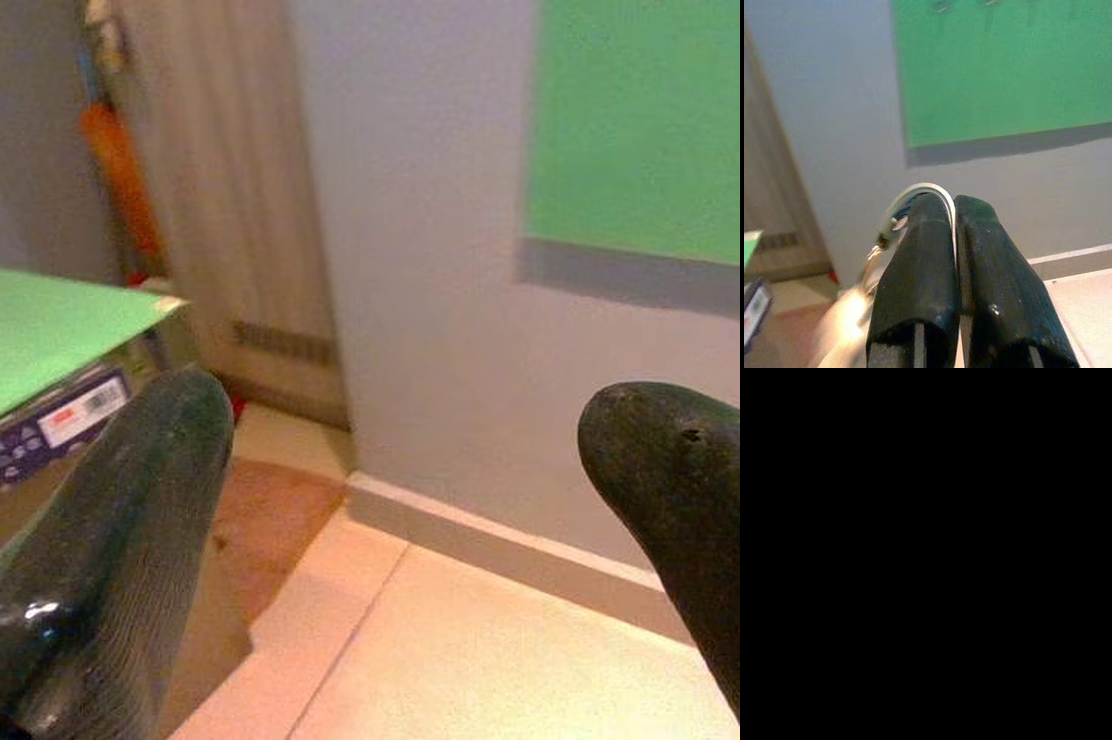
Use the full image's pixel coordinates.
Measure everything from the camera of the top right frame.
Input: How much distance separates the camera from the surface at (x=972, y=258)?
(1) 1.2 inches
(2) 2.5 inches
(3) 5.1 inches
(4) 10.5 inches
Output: (2) 2.5 inches
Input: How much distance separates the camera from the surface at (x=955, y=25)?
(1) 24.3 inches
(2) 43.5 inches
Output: (1) 24.3 inches
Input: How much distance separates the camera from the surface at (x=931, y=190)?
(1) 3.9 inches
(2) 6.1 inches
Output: (1) 3.9 inches
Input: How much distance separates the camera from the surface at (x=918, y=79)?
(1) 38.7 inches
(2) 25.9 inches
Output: (2) 25.9 inches
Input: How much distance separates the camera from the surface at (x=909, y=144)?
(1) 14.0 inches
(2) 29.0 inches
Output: (2) 29.0 inches
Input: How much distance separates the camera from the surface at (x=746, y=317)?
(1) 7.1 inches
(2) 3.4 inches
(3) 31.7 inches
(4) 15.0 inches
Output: (4) 15.0 inches
